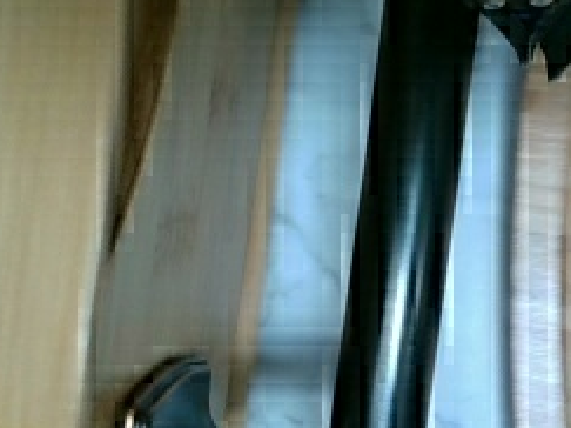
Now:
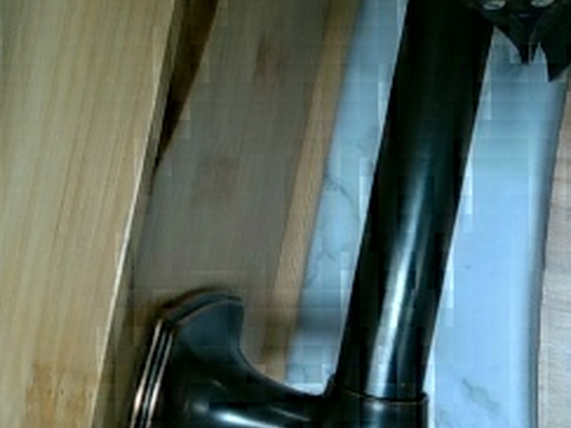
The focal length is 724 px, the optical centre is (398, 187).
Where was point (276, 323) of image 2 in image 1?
[238, 370]
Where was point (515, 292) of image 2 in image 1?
[485, 323]
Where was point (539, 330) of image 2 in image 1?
[511, 360]
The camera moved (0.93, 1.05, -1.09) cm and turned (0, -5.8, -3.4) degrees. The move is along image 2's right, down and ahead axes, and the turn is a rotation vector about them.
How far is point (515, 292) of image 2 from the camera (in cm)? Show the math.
Match in image 1: (485, 323)
Lens distortion: small
Corrected for the turn = (485, 323) rotated by (0, 5.8, 3.4) degrees = (552, 333)
Disparity in y = 333 - 292 = 41 px
Pixels from centre = 333 - 187 = 146 px
Depth = (focal length * move down - pixels from centre * move ahead) / disparity = (724 * 1.05 - 146 * (-1.09)) / 41 = (760.2 - (-159.14)) / 41 = 919.34 / 41 = 22.4 cm
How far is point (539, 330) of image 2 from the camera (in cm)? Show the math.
Match in image 1: (511, 360)
Lens distortion: small
Corrected for the turn = (511, 360) rotated by (0, 5.8, 3.4) degrees = (577, 372)
Disparity in y = 372 - 330 = 42 px
Pixels from centre = 372 - 187 = 185 px
Depth = (focal length * move down - pixels from centre * move ahead) / disparity = (724 * 1.05 - 185 * (-1.09)) / 42 = (760.2 - (-201.65)) / 42 = 961.85 / 42 = 22.9 cm
